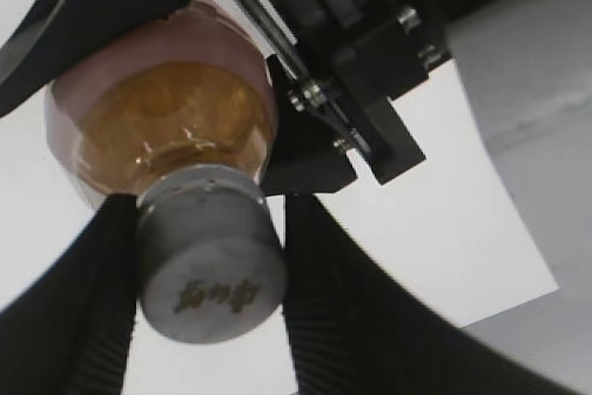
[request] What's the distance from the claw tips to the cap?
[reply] 17 mm
